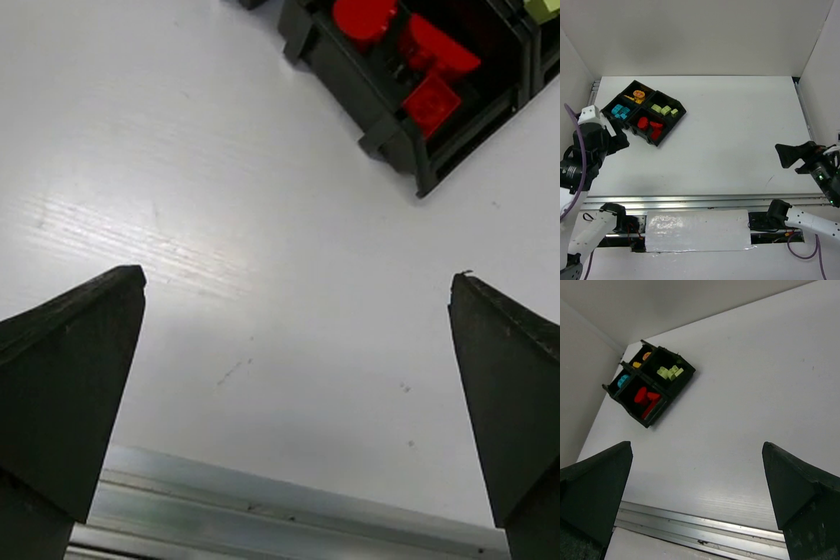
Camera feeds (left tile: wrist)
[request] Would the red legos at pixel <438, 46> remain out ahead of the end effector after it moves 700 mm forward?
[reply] nope
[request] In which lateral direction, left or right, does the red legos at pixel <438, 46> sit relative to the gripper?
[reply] right
